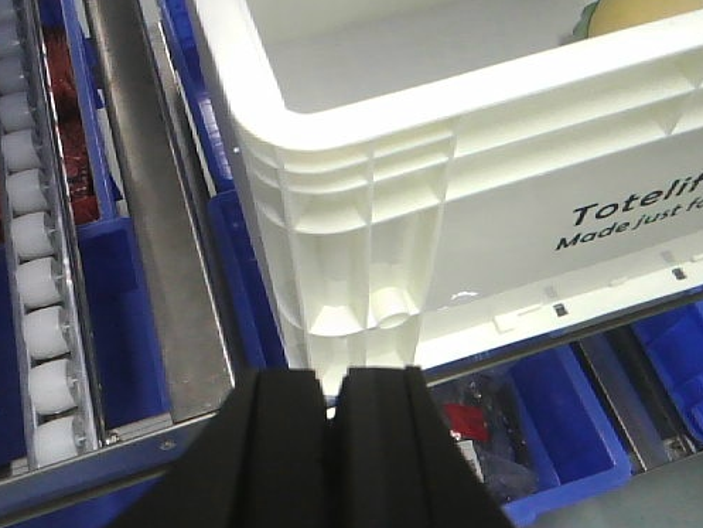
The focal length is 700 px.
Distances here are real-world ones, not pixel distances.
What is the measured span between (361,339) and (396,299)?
29 mm

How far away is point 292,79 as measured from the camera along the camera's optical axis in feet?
1.620

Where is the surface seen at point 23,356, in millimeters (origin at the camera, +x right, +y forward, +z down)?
(-183, 389, 51)

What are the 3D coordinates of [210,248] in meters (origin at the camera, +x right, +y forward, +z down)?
(-0.085, 0.418, -0.009)

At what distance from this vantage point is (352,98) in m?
0.486

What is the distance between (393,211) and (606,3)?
11.40 inches

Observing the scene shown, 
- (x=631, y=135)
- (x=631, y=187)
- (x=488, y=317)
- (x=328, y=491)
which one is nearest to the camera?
(x=328, y=491)

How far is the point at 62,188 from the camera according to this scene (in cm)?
46.0

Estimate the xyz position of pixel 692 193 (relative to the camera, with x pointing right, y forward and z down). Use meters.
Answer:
(0.157, 0.330, -0.033)

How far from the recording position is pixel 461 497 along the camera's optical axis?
0.084 m

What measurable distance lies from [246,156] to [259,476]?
0.497 feet

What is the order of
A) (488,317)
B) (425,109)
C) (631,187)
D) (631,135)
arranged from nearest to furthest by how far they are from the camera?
(425,109) → (631,135) → (631,187) → (488,317)

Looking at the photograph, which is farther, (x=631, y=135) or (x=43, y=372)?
(x=43, y=372)

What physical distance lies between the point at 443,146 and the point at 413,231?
52mm

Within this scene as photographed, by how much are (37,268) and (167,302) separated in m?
0.092

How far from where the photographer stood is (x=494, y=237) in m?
0.301

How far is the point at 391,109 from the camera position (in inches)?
8.33

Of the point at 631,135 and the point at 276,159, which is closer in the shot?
the point at 276,159

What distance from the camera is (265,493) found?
0.086 m

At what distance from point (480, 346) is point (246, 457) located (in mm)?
304

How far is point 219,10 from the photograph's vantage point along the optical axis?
0.773 ft

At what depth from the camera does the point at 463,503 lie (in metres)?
0.083

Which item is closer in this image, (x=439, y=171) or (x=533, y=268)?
(x=439, y=171)
